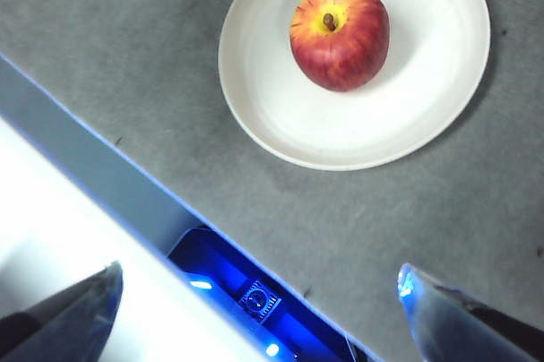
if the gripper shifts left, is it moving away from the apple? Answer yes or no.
yes
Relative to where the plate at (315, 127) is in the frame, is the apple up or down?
up
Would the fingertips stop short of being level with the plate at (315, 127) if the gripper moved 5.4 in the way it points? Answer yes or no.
yes
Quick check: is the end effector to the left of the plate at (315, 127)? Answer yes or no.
yes
